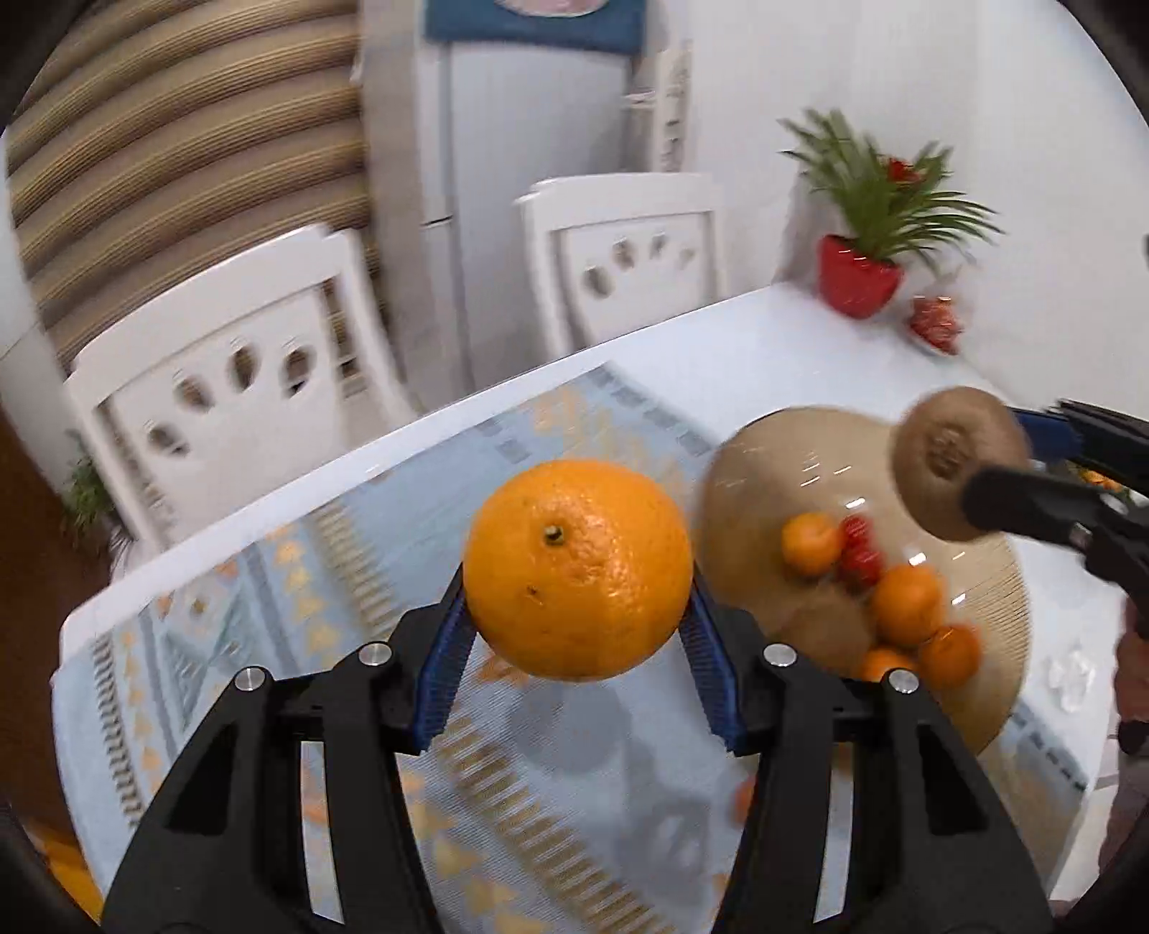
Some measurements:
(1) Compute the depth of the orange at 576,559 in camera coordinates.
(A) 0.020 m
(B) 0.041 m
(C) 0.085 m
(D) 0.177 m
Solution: (C)
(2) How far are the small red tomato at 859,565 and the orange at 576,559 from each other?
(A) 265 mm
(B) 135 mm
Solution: (A)
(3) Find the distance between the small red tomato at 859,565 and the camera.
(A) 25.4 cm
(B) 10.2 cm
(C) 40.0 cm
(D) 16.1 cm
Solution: (A)
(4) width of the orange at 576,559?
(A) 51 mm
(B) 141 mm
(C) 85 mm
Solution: (A)
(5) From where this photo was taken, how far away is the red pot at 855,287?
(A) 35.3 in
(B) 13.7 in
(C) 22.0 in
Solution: (C)
